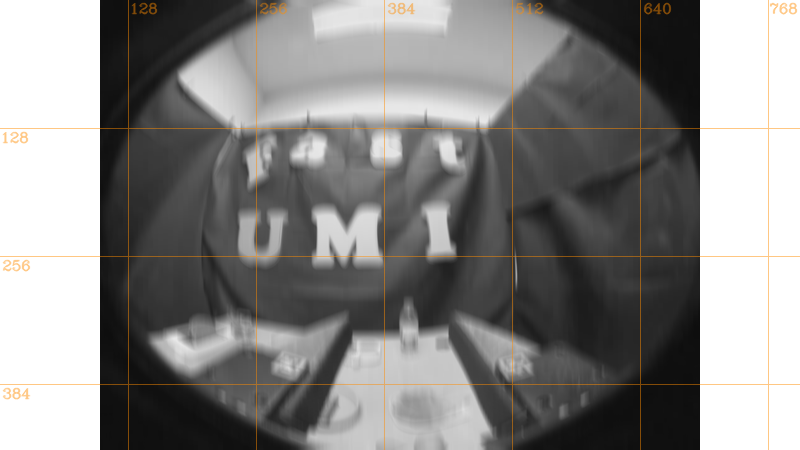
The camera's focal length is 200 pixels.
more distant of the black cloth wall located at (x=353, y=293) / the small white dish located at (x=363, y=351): black cloth wall
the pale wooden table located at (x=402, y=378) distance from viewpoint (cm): 38.5
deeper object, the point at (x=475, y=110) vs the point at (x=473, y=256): point at (x=475, y=110)
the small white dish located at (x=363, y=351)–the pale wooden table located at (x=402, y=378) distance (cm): 21.3
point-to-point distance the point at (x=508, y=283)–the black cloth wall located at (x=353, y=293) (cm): 80.7
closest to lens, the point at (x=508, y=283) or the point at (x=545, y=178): point at (x=545, y=178)
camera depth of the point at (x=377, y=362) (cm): 48.6
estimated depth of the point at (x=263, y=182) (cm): 93.7
